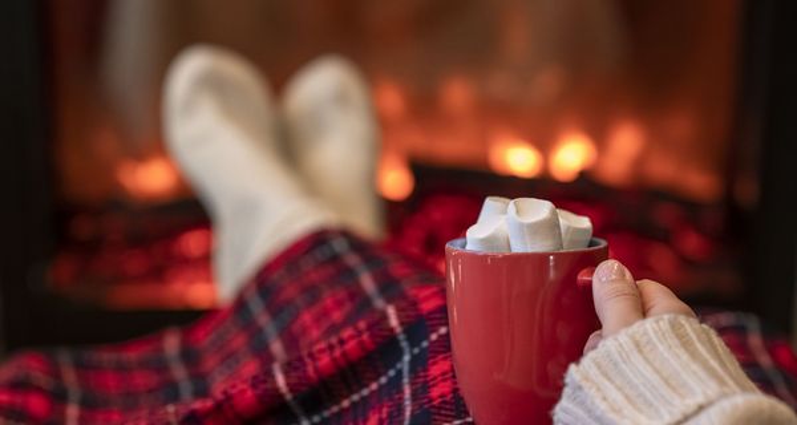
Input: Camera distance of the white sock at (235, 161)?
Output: In camera coordinates, the white sock at (235, 161) has a depth of 1.36 m.
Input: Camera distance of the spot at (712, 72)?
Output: In camera coordinates, the spot at (712, 72) has a depth of 1.57 m.
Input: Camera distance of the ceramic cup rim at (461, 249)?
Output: In camera coordinates, the ceramic cup rim at (461, 249) has a depth of 0.70 m.
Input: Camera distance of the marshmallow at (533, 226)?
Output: In camera coordinates, the marshmallow at (533, 226) has a depth of 0.68 m.
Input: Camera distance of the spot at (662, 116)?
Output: In camera coordinates, the spot at (662, 116) has a depth of 1.60 m.
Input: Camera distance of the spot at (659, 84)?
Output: In camera coordinates, the spot at (659, 84) has a depth of 1.60 m.
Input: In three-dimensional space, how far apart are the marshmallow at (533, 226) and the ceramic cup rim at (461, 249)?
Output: The distance of the marshmallow at (533, 226) from the ceramic cup rim at (461, 249) is about 0.04 m.
